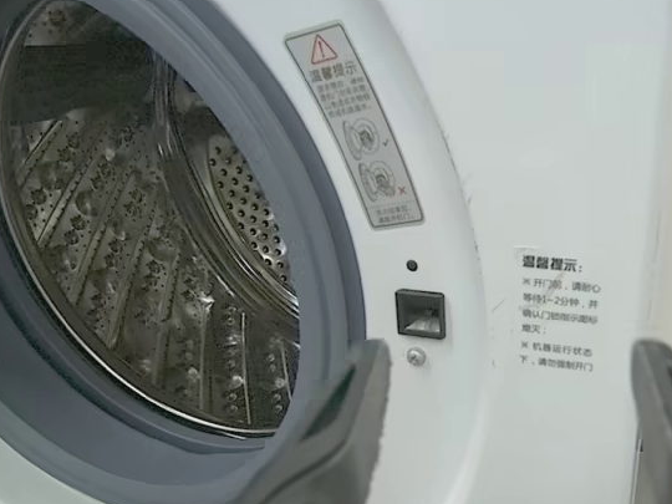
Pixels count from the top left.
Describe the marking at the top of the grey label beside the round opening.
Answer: It is a red triangle with an exclamation mark inside.
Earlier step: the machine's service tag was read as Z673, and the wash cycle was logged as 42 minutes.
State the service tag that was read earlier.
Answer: Z673
how about the drum located at (x=118, y=230), is it farther than 20 inches from the camera
(yes/no)
Answer: yes
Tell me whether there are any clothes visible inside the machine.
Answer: No, no clothes are visible inside it.
Not the pixel distance, the real one: how far is the drum located at (x=118, y=230) from the spot at (x=467, y=113), in inches?
Answer: approximately 23.7 inches
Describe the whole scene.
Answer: A white front-loading washing machine is seen up close with its round opening uncovered, showing a shiny metal interior and a grey rubber seal. To the right of the opening are a warning label, a dark square latch slot and printed Chinese text. Two dark gripper fingers reach in from the lower part of the view.
